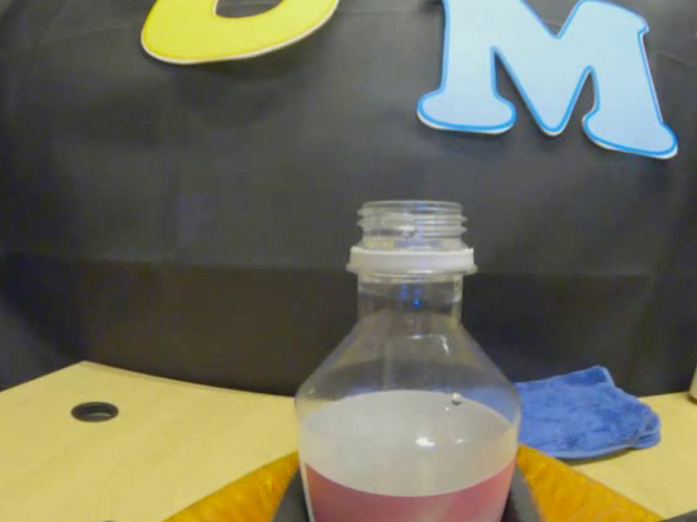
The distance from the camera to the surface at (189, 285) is 423mm.
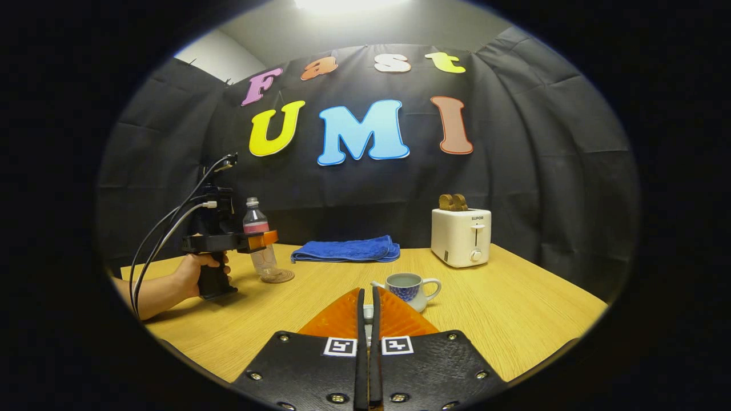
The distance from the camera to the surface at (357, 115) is 657mm.
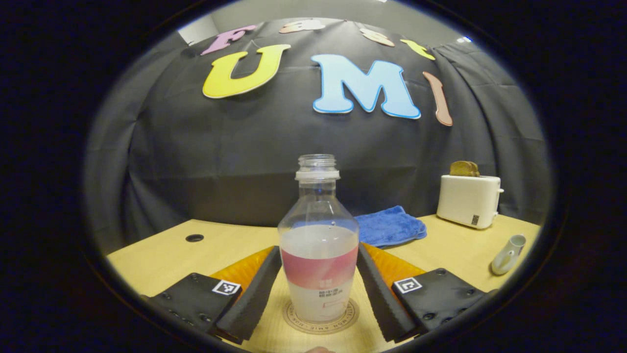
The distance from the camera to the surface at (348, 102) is 417mm.
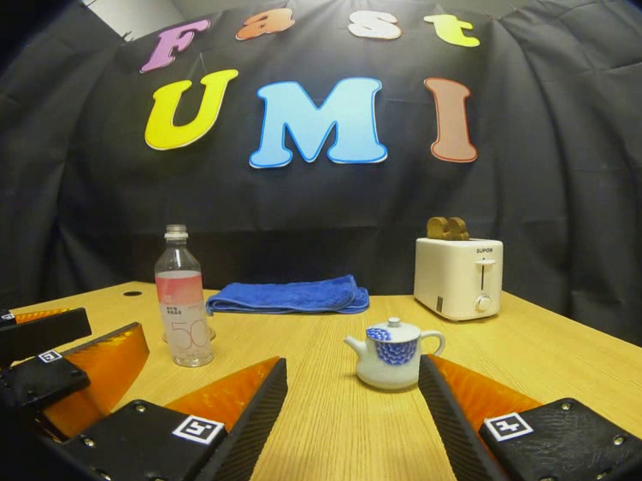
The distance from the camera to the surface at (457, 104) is 643mm.
